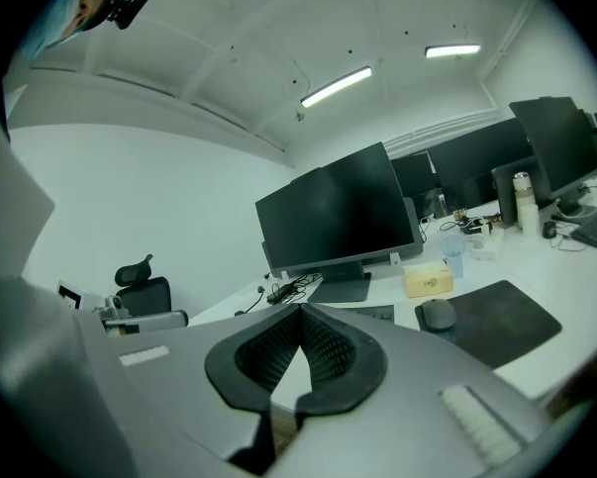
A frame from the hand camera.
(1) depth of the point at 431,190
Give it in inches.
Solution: The camera is 26.5 inches from the point at 431,190.
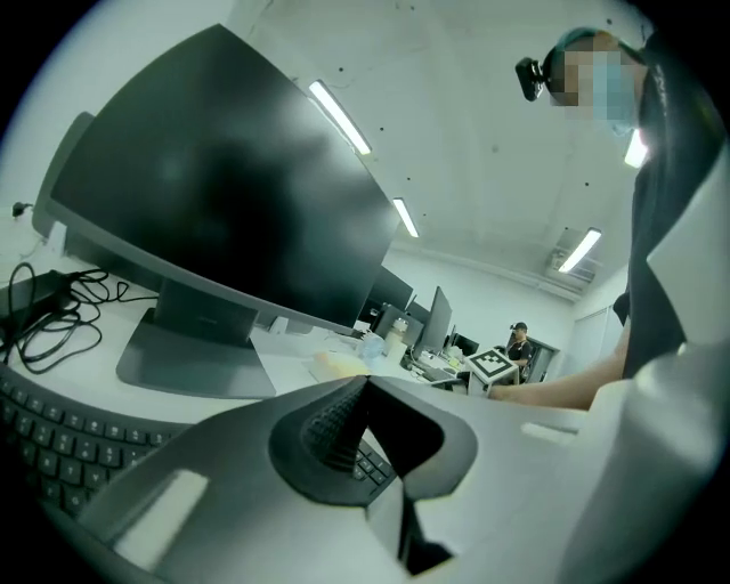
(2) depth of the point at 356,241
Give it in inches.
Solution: The camera is 12.8 inches from the point at 356,241.
